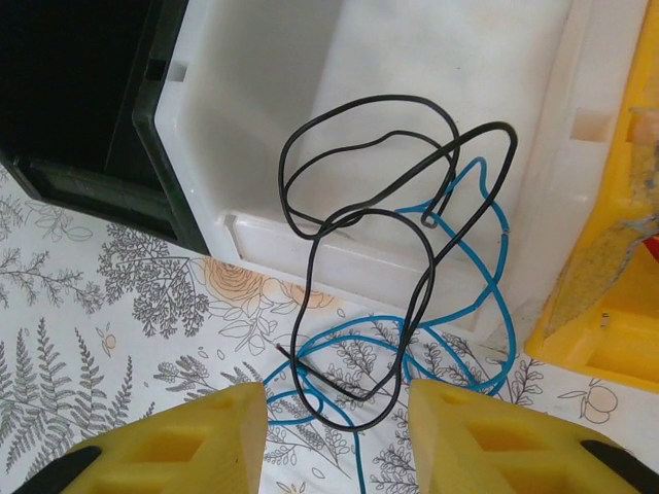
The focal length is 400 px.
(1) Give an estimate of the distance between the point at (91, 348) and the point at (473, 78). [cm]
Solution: The point at (473, 78) lies at a distance from the point at (91, 348) of about 24.1 centimetres.
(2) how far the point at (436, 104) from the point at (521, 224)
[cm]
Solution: A string stretched from the point at (436, 104) to the point at (521, 224) would measure 8.7 centimetres.
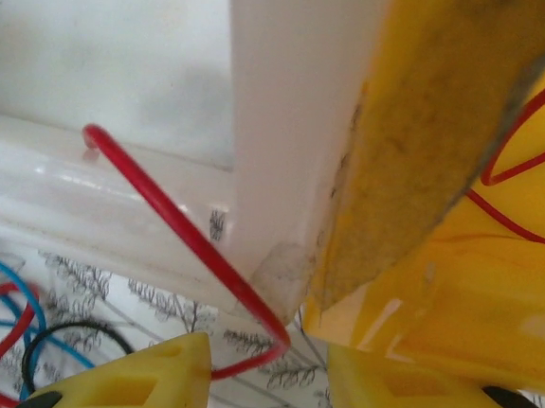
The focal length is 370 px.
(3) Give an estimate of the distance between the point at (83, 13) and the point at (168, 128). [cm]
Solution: The point at (168, 128) lies at a distance from the point at (83, 13) of about 4.2 centimetres.
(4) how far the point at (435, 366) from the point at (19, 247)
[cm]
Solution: A string stretched from the point at (435, 366) to the point at (19, 247) would measure 11.6 centimetres.
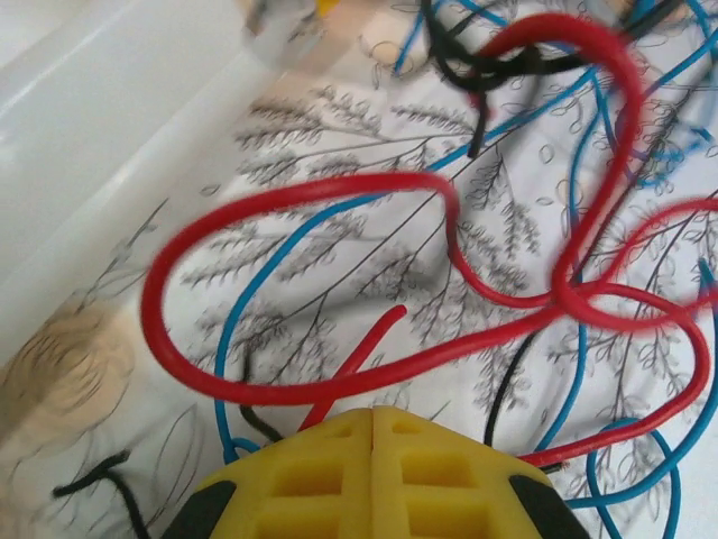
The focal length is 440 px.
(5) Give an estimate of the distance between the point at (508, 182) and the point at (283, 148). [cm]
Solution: The point at (283, 148) lies at a distance from the point at (508, 182) of about 6.5 centimetres.
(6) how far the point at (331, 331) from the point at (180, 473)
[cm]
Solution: A string stretched from the point at (331, 331) to the point at (180, 473) would measure 4.4 centimetres.
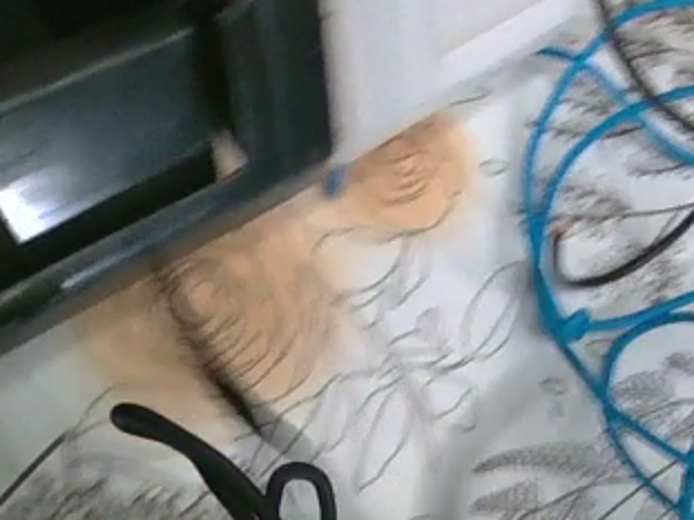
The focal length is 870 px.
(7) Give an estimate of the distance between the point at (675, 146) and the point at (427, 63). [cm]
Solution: The point at (427, 63) lies at a distance from the point at (675, 146) of about 8.4 centimetres.
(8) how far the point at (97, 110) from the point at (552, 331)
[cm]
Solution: A string stretched from the point at (97, 110) to the point at (552, 331) would measure 9.1 centimetres.
